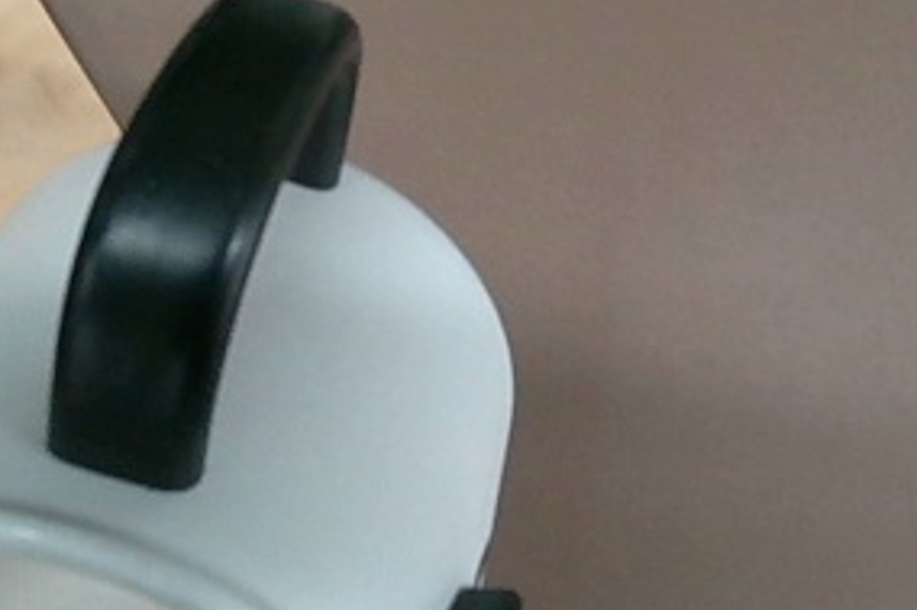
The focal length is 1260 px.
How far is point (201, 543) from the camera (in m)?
0.132
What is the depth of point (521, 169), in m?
0.516
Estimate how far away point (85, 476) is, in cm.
13.4
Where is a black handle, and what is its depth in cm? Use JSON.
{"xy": [201, 237], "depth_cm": 12.7}
